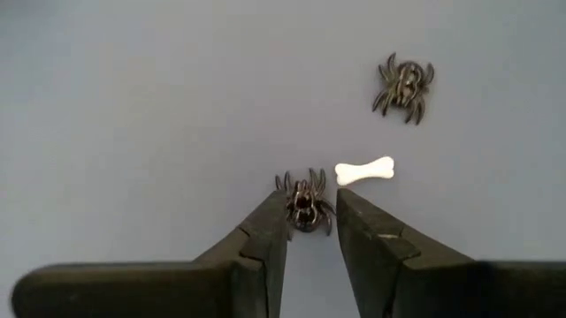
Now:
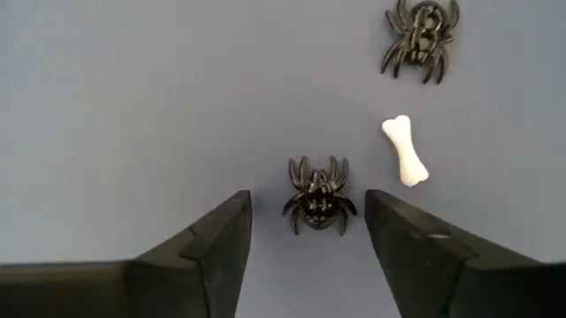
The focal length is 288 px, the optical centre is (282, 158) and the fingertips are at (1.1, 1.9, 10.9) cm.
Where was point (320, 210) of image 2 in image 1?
[306, 215]
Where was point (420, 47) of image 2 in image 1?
[404, 94]
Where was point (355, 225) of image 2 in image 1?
[335, 227]
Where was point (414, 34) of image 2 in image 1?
[399, 84]
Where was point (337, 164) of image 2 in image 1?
[315, 174]
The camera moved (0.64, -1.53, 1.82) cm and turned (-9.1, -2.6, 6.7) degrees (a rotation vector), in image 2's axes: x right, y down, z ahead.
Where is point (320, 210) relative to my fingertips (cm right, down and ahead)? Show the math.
Same point in image 1: (306, 215)
Lens distortion: small
With the camera's turn undone = (306, 215) rotated by (9.1, 2.6, -6.7) degrees = (322, 165)
Shift in y = 165 - 210 = -45 px
Pixels from centre = 165 - 158 = 7 px
Depth = (focal length * move down - pixels from centre * move ahead) / shift = (288 * (-1.53) - 7 * 1.82) / (-45) = (-440.64 - 12.74) / (-45) = -453.38 / (-45) = 10.1 cm
Right of the camera = (x - centre x) * depth / focal length = (320 - 282) * 10.1 / 288 = 1.3 cm
Down from the camera = (y - centre y) * depth / focal length = (210 - 158) * 10.1 / 288 = 1.8 cm
Offset = (right, down, depth) - fingertips = (1.3, 1.8, 10.1) - (1.1, 1.9, 10.9) = (0.2, -0.1, -0.8) cm
Would closing now pinch that exact spot? yes
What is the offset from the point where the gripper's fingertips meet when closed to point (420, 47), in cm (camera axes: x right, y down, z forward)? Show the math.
Same point in image 1: (404, 94)
Lens distortion: small
With the camera's turn undone = (404, 94) rotated by (9.1, 2.6, -6.7) degrees = (415, 26)
Shift in y = 26 - 47 = -21 px
Pixels from centre = 26 - 158 = -132 px
Depth = (focal length * move down - pixels from centre * move ahead) / shift = (288 * (-1.53) - (-132) * 1.82) / (-21) = (-440.64 - (-240.24)) / (-21) = -200.4 / (-21) = 9.5 cm
Right of the camera = (x - centre x) * depth / focal length = (420 - 282) * 9.5 / 288 = 4.6 cm
Down from the camera = (y - centre y) * depth / focal length = (47 - 158) * 9.5 / 288 = -3.7 cm
Offset = (right, down, depth) - fingertips = (4.6, -3.7, 9.5) - (1.1, 1.9, 10.9) = (3.5, -5.6, -1.4) cm
Would closing now pinch that exact spot? no
